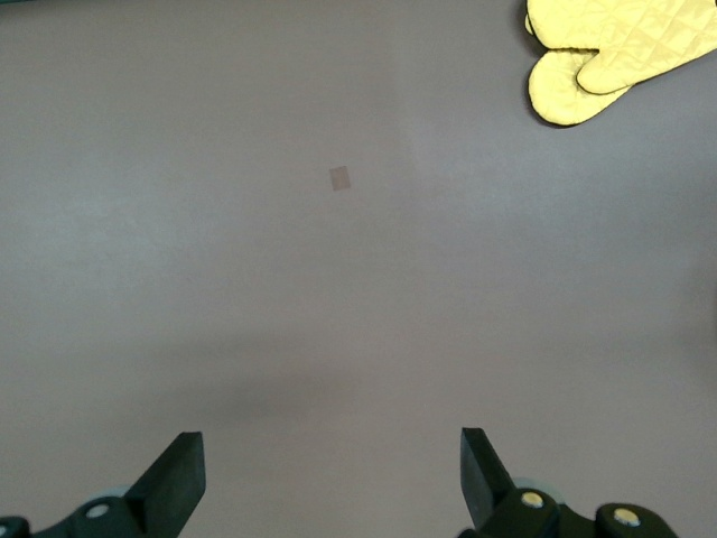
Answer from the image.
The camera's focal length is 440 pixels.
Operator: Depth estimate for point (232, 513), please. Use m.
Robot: 0.620 m
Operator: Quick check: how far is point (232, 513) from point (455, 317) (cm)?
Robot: 42.5 cm
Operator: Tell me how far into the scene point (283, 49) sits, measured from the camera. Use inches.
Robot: 22.8 in
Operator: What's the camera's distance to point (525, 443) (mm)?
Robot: 597 mm
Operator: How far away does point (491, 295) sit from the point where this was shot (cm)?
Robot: 58.7 cm
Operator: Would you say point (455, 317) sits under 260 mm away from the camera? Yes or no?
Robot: No
